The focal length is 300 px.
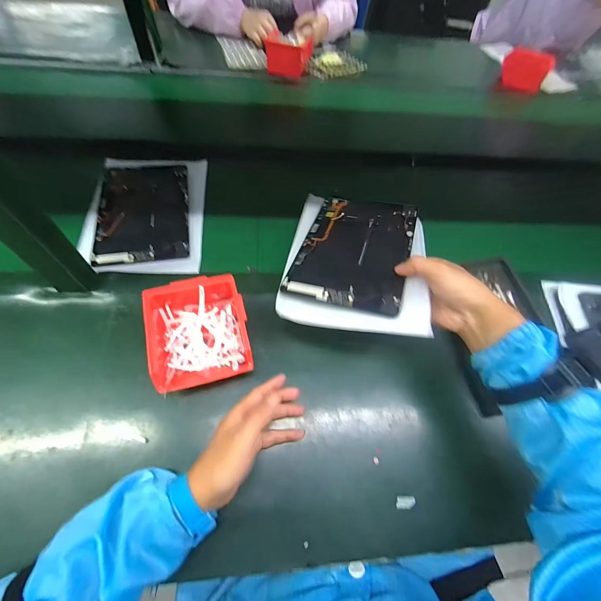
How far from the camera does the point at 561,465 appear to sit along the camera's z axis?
292mm

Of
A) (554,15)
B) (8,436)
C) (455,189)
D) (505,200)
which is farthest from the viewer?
(455,189)

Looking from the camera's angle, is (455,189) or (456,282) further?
(455,189)

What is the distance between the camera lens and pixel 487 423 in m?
0.448

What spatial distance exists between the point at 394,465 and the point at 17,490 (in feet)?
1.487

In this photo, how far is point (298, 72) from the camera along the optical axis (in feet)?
2.679

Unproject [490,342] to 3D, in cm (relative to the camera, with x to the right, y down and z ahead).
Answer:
(21.9, 4.9, 34.8)

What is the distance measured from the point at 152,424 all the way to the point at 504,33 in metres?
1.799

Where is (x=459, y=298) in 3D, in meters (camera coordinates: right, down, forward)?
(0.187, -0.003, 0.354)

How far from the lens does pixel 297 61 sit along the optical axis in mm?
799

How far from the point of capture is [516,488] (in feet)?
1.349

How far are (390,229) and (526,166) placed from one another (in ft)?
4.325

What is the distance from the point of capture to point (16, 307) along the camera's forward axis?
1.430ft

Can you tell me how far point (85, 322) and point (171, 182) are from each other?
0.309 metres

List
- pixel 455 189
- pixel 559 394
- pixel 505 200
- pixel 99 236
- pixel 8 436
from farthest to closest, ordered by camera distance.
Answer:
pixel 455 189
pixel 505 200
pixel 99 236
pixel 8 436
pixel 559 394

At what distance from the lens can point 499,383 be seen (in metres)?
0.349

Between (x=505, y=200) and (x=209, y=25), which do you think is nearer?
(x=209, y=25)

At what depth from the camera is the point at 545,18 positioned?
1.108 metres

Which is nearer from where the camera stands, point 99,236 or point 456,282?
point 456,282

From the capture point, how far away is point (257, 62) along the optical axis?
874 mm

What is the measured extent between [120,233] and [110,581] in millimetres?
470

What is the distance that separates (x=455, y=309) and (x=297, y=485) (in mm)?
292

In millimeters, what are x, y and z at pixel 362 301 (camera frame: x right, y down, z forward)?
(78, 1, 377)
